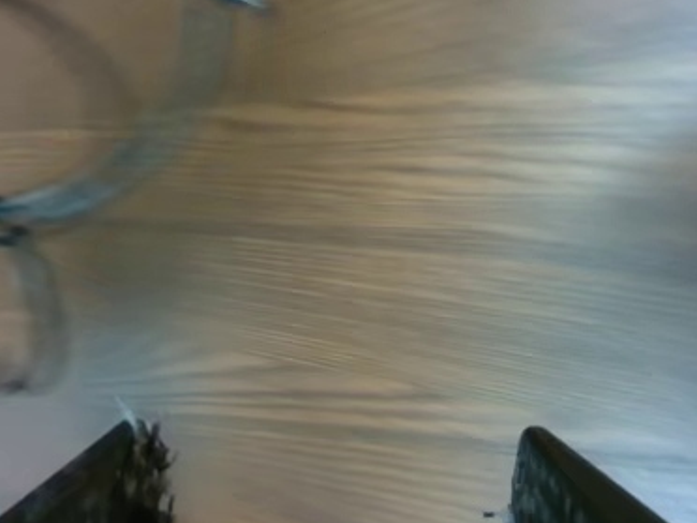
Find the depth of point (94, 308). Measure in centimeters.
49.9
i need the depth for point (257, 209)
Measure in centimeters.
37.6
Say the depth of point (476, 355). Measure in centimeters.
31.8
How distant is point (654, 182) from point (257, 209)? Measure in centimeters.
22.2
